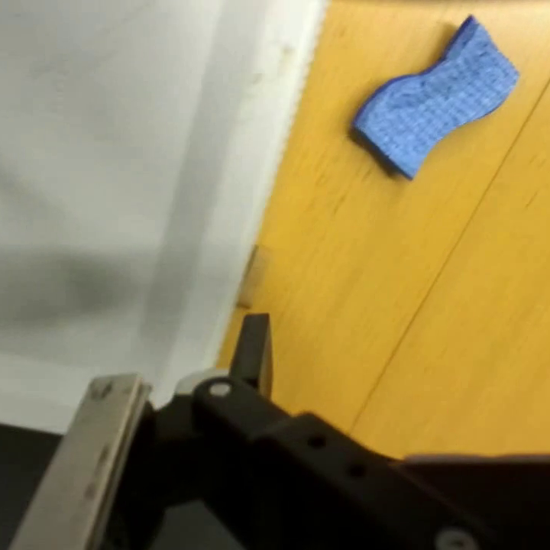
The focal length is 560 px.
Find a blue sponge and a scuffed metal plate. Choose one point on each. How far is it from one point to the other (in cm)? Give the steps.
Blue sponge: pixel (437, 100), depth ~ 41.3 cm
Scuffed metal plate: pixel (85, 458), depth ~ 9.4 cm
Offset in the image plane ~ 20.1 cm
Depth offset = 41.3 - 9.4 = 31.9 cm
Straight-line distance = sqrt(offset in the image plane**2 + depth offset**2) = sqrt(20.1**2 + 31.9**2) = 37.7 cm
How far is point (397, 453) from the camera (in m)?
0.539
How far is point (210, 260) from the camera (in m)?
0.285
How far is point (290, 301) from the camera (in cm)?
46.6
